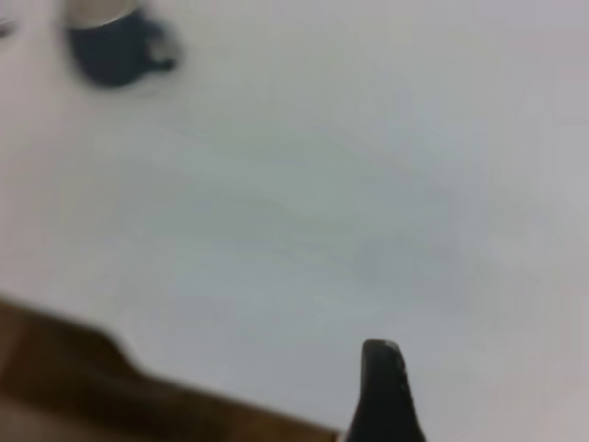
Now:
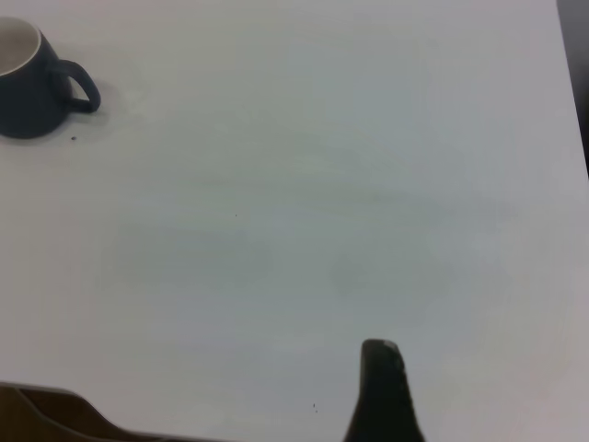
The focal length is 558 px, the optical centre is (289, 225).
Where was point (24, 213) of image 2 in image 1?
[93, 155]
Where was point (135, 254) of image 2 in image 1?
[185, 211]
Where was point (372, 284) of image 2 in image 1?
[396, 277]
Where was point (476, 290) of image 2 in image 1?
[493, 301]
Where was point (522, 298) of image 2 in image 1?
[535, 317]
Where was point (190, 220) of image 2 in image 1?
[240, 189]
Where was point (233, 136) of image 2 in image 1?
[291, 117]
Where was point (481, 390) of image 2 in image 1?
[479, 393]
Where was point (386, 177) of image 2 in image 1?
[429, 180]
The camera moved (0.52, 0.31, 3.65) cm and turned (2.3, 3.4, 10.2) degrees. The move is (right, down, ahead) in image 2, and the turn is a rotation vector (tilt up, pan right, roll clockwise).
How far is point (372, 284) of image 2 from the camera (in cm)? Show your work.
Match in image 1: (396, 277)
Lens distortion: small
Without the rotation = (396, 277) rotated by (-2.3, -3.4, -10.2) degrees = (372, 282)
Disparity in y = 282 - 284 = -2 px, too small to triangulate
Depth by eye ≈ 49.5 cm
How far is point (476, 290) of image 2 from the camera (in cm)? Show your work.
Match in image 1: (493, 301)
Lens distortion: small
Without the rotation = (493, 301) rotated by (-2.3, -3.4, -10.2) degrees = (469, 288)
Disparity in x = 469 - 476 = -7 px, too small to triangulate
Depth by eye ≈ 49.6 cm
